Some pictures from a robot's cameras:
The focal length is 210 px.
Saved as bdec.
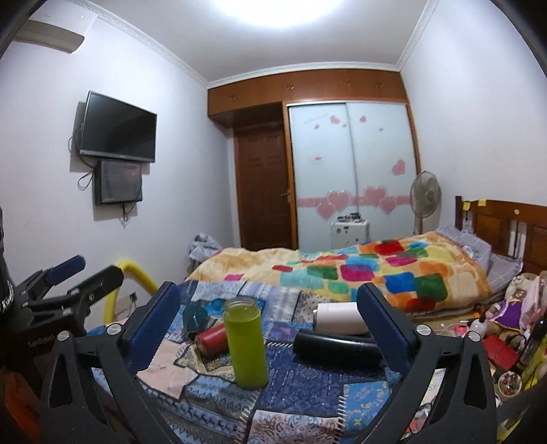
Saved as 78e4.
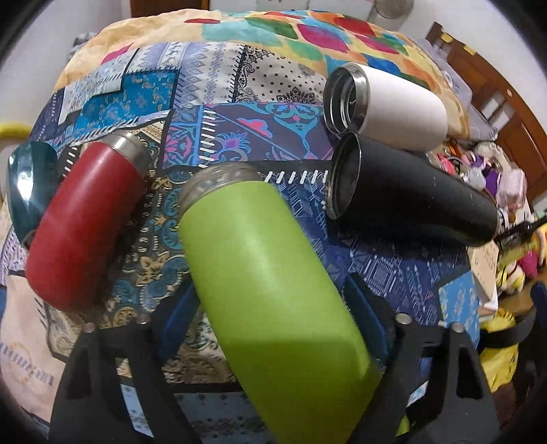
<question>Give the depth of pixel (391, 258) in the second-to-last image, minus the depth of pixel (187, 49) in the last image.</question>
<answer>0.73 metres</answer>
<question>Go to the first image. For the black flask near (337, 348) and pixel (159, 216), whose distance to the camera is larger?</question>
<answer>pixel (159, 216)</answer>
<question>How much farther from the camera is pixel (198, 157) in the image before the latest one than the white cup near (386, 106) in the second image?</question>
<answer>2.19 metres</answer>
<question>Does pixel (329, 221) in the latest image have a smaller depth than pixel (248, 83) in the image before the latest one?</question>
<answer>yes</answer>
